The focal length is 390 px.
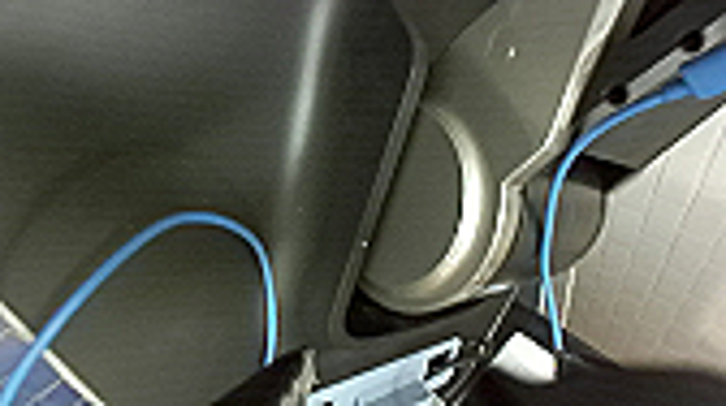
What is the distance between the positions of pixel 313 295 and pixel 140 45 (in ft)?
0.48

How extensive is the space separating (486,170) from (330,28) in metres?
0.10

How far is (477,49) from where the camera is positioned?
184 millimetres

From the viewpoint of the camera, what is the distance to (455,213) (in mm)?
183

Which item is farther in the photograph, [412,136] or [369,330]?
[369,330]

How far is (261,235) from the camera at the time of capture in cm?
20.6

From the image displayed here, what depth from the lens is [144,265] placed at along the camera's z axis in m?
0.17

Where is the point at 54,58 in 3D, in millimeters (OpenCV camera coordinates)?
(-102, -53, 130)

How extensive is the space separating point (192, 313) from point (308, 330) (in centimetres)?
7.1

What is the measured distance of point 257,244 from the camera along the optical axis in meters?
0.19

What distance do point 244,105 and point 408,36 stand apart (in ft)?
0.28

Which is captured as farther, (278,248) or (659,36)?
(278,248)

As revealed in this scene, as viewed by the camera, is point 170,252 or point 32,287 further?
point 170,252

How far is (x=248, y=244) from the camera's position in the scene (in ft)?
0.66

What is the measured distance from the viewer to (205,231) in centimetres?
18.3

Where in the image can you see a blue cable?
(261, 248)

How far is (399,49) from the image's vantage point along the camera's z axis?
18.6 centimetres

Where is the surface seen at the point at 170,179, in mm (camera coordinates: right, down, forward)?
(-82, -15, 169)
